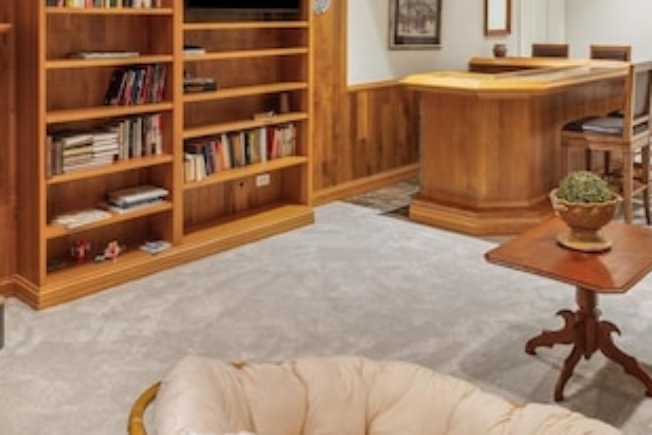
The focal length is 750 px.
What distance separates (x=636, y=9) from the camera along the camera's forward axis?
27.5 feet

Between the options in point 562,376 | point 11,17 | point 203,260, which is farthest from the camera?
point 203,260

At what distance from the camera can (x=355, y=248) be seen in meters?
4.76

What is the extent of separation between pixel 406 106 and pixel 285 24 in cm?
187

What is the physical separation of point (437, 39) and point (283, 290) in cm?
357

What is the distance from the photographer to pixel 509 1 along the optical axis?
7.69 meters

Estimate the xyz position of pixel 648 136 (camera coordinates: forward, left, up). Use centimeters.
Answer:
(509, -224, 56)

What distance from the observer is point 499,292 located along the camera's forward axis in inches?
154

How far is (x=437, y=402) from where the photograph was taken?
1911 mm

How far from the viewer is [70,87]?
411cm

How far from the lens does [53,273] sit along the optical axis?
13.4ft

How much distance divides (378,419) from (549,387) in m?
1.22

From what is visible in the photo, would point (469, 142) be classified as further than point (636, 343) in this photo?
Yes

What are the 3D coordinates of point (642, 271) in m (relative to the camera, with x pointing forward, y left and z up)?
(2.75, -1.16, -0.19)

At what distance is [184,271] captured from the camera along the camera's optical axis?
4.36 meters

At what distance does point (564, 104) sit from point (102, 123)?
10.7ft

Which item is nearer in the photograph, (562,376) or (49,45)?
(562,376)

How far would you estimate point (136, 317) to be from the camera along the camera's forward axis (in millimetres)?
3717

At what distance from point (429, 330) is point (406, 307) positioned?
31cm

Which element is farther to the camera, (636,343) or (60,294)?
(60,294)

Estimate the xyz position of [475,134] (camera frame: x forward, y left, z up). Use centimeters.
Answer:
(506, -102, 57)

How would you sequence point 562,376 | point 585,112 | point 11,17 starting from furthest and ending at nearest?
point 585,112 → point 11,17 → point 562,376

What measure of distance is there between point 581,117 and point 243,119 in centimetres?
262
